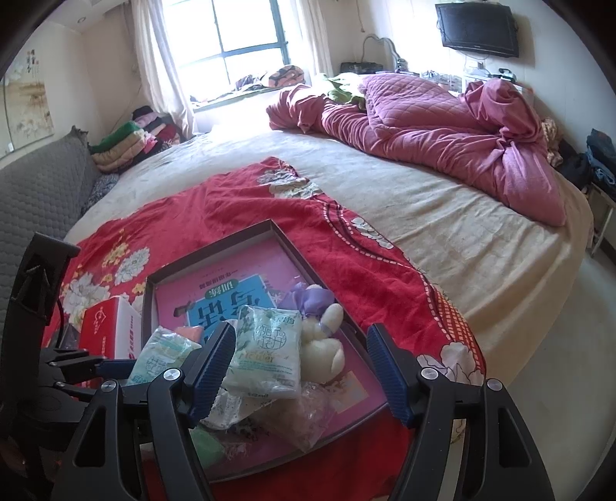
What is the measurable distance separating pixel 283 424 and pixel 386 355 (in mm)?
113

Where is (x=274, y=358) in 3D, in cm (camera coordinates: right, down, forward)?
(-2.0, 6.7, 15.7)

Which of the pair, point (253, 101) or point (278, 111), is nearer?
point (278, 111)

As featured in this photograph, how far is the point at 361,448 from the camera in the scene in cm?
15.3

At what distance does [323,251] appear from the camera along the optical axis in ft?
1.086

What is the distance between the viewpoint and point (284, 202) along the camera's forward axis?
0.419 metres

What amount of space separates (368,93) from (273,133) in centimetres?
46.6

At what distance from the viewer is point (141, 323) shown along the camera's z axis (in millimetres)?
249

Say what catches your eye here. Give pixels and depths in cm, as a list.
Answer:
- white plush toy [323, 343]: 19.4 cm

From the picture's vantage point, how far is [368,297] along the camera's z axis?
269 mm

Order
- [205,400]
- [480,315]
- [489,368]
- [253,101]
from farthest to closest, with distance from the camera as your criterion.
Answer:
[253,101] > [480,315] > [489,368] > [205,400]

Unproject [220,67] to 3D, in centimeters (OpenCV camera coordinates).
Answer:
(-115.3, -274.3, 232.2)

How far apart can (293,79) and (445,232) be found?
3.020m

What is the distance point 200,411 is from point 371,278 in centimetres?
24.3

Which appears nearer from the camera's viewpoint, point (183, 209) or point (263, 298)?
point (263, 298)

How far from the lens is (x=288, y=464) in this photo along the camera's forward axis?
15.1cm

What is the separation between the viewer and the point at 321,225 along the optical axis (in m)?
0.368

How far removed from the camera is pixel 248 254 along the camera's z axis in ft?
1.164
